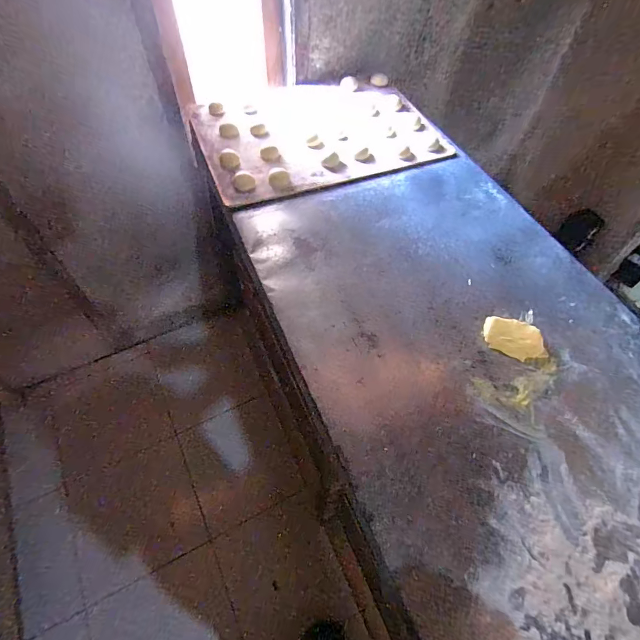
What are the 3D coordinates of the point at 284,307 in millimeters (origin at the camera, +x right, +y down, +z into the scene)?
(-66, -23, 718)

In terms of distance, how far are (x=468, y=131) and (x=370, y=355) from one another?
4.839ft

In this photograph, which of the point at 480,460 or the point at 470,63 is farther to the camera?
the point at 470,63

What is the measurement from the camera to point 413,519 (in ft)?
1.785

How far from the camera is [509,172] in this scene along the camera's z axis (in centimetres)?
182.3

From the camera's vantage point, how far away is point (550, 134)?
1.679 metres

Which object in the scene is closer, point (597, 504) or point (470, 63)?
point (597, 504)

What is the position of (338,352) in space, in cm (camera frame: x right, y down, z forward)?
(3.3, 5.6, 67.4)

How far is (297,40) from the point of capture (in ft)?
3.551

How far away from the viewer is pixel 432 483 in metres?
0.570

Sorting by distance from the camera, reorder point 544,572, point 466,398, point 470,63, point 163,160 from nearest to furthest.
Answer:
point 544,572, point 466,398, point 163,160, point 470,63

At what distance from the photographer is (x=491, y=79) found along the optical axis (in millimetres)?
1571

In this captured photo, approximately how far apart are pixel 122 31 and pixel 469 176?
872 millimetres

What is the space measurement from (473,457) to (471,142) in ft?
5.256

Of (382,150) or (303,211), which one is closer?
(303,211)

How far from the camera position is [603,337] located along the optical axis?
70.2cm

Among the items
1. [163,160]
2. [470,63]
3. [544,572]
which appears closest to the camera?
[544,572]

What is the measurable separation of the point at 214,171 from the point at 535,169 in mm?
1529

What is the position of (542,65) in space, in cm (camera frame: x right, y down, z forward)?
(88.3, -101.0, 154.7)

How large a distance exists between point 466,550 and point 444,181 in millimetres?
774

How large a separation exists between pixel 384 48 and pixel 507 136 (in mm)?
833

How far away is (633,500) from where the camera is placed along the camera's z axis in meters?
0.568

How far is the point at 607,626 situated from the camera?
49.0 centimetres
